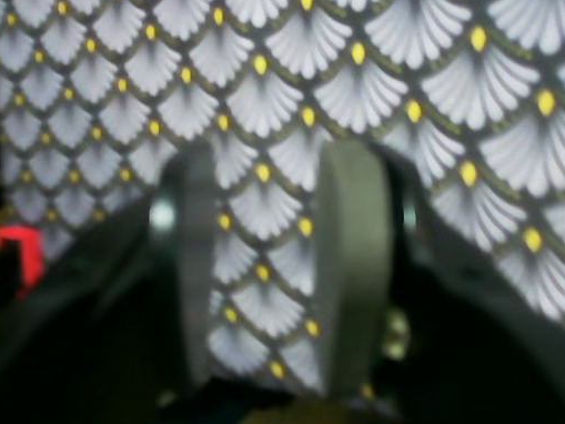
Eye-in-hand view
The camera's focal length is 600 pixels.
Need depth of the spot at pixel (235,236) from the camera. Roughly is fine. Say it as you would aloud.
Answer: Twenty-four centimetres.
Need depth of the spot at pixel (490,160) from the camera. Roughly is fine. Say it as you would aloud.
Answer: Eighteen centimetres.
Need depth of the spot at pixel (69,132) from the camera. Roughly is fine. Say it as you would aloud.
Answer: Twenty-nine centimetres.
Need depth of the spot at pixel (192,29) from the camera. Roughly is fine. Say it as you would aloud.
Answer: Twenty-three centimetres.
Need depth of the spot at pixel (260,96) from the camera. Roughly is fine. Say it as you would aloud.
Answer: Twenty-two centimetres.
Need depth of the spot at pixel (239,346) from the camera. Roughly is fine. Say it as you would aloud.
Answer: Twenty-five centimetres.
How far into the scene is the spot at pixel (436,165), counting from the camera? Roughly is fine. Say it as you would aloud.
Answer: Nineteen centimetres.
